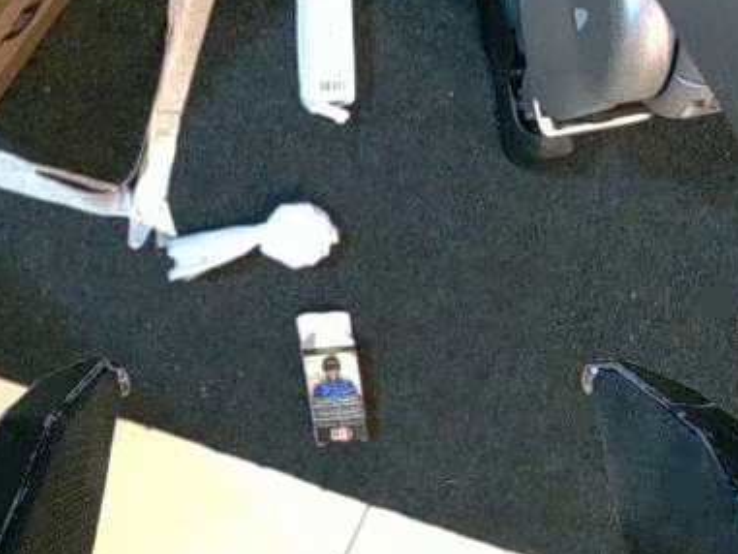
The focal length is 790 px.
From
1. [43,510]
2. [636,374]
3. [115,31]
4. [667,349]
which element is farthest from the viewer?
[667,349]

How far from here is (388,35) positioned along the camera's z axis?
58.8cm

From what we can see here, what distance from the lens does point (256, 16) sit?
580mm

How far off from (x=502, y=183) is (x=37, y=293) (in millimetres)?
410

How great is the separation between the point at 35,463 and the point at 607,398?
7.5cm

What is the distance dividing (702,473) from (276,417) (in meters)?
0.653

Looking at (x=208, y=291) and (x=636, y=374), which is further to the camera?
(x=208, y=291)

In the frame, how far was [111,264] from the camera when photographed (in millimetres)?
658

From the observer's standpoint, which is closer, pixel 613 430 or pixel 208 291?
pixel 613 430

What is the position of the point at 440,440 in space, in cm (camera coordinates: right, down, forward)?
(6.5, 15.0, 72.4)

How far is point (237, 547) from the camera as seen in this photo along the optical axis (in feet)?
2.584

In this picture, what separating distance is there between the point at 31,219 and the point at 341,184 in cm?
26.5

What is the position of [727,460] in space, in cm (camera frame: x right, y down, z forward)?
(3.6, 1.9, 8.2)

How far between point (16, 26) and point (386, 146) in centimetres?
28.1

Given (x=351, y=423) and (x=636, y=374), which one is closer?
(x=636, y=374)

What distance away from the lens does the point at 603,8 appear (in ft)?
0.850

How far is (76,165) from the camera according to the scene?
0.622 m

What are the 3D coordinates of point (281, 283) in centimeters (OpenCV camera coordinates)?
(-7.5, 0.5, 66.3)

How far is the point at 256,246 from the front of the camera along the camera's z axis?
648 mm

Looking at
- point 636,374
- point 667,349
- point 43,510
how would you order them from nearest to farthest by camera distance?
point 43,510 → point 636,374 → point 667,349

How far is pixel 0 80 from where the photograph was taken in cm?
55.7

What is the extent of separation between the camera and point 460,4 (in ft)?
1.904

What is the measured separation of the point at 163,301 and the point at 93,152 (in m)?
0.140
